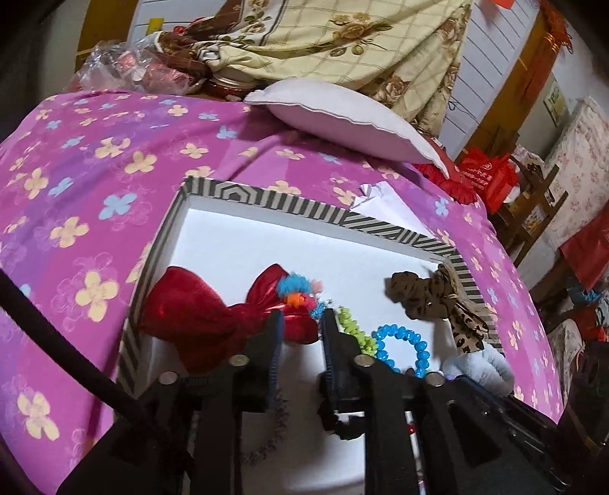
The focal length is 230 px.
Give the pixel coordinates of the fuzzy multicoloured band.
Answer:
(301, 291)

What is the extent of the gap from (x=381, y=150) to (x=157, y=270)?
1.384 feet

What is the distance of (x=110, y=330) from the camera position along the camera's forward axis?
0.10 m

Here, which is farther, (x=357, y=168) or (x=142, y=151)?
(x=357, y=168)

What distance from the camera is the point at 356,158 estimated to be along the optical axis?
0.42 m

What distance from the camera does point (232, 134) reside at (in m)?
0.32

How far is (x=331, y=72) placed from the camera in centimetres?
55.0

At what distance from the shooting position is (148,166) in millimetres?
208

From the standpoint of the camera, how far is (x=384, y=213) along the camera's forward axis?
1.013 ft

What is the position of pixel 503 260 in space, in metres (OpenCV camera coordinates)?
(0.552, 0.013, 0.475)

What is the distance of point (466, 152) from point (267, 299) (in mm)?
1412

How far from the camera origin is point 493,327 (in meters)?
0.20

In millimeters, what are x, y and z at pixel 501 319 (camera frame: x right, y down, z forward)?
(341, 110, 286)

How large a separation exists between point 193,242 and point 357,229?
153 mm

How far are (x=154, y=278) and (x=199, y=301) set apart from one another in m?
0.03

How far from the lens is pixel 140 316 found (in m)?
0.10

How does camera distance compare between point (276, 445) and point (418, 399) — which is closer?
point (418, 399)

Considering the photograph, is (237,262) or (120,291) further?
(237,262)

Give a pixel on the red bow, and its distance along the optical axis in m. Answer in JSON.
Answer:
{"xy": [198, 316], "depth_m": 0.115}
